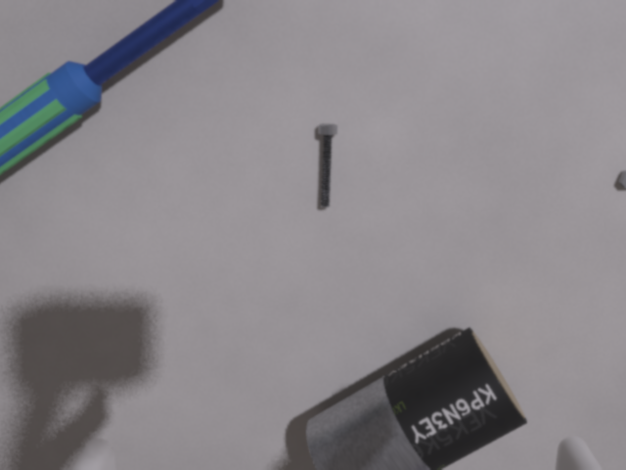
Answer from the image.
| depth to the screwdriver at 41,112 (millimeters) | 174 |
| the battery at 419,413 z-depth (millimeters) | 178 |
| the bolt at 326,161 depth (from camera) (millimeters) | 185 |
